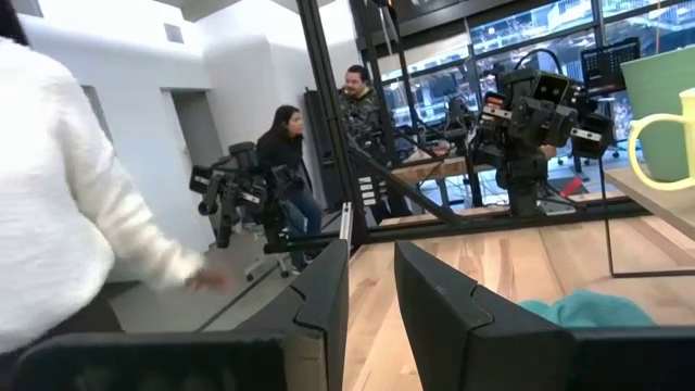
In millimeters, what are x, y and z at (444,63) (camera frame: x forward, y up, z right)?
(4439, 1641, 1244)

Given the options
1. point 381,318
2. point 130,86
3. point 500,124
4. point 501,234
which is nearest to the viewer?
point 381,318

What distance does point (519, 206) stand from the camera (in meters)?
0.708

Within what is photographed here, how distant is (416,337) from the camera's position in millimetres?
88

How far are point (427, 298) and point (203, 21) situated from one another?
530.7cm

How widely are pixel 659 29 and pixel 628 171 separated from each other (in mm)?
4488

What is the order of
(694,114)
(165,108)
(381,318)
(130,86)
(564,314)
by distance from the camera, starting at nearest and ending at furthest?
(694,114) < (564,314) < (381,318) < (130,86) < (165,108)

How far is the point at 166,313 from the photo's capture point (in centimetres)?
279.7

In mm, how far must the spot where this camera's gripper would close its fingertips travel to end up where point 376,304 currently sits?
463

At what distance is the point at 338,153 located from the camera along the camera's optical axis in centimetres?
79.6

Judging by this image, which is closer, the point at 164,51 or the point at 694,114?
the point at 694,114

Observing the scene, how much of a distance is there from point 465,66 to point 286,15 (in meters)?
2.425

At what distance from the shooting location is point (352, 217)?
2.711 feet

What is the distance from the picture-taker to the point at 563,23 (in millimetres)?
3899

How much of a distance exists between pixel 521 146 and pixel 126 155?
3.881 meters

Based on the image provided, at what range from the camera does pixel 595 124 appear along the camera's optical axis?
512 mm

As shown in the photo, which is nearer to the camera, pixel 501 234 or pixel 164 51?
pixel 501 234

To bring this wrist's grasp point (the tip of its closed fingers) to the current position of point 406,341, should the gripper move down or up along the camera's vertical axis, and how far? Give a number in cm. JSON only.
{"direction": "down", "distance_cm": 16.6}

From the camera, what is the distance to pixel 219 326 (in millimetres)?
2393

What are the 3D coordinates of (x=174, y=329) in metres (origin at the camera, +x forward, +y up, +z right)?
(2.475, -0.959, -1.211)

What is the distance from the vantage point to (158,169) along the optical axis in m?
3.830

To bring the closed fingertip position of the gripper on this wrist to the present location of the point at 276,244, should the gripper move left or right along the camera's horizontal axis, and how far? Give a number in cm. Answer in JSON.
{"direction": "left", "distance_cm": 19.5}

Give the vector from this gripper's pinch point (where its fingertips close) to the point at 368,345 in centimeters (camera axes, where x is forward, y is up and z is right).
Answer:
(33.8, -17.4, 1.8)

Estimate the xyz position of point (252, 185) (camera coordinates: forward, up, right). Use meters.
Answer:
(0.873, 0.021, -0.231)

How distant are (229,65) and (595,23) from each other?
425.3 cm

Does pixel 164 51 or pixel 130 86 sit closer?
pixel 130 86

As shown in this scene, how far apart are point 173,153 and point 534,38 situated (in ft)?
14.278
